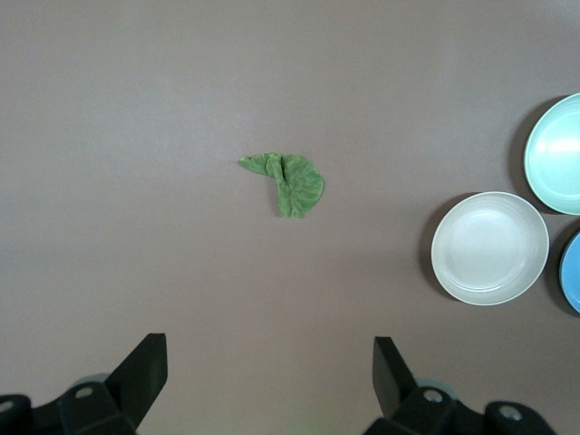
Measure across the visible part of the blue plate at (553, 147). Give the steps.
True size ≈ 16.2 cm
Edges: (551, 108), (551, 207)
Size in pixels = 207 - 108 = 99 px
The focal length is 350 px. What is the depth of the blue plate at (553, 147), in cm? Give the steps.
Depth = focal length * true size / size in pixels = 350 * 16.2 / 99 = 57.3 cm
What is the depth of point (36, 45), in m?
0.57
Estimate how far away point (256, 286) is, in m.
0.63
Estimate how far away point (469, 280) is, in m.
0.62
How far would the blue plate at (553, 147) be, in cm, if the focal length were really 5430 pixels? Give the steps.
Depth = focal length * true size / size in pixels = 5430 * 16.2 / 99 = 888.5 cm
